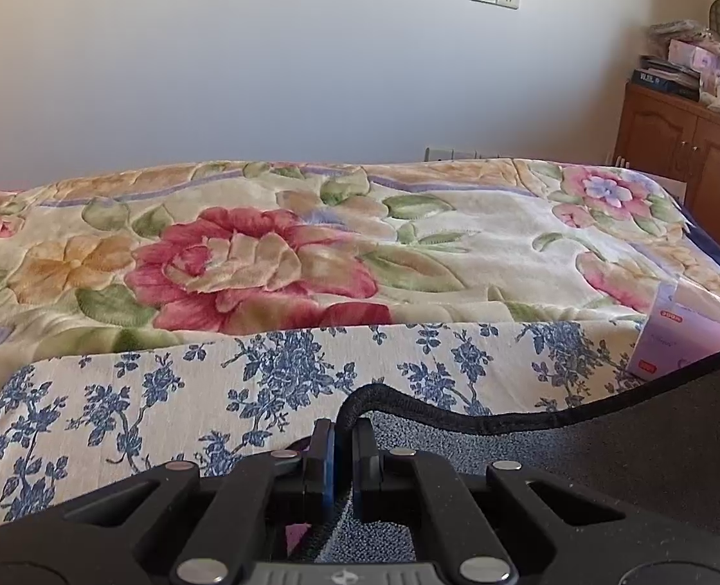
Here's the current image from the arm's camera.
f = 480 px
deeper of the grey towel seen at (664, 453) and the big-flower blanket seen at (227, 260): big-flower blanket
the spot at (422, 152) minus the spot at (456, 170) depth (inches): 30.1
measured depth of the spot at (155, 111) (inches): 51.3
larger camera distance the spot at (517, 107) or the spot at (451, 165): spot at (517, 107)
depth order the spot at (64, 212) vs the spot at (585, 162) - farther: spot at (585, 162)
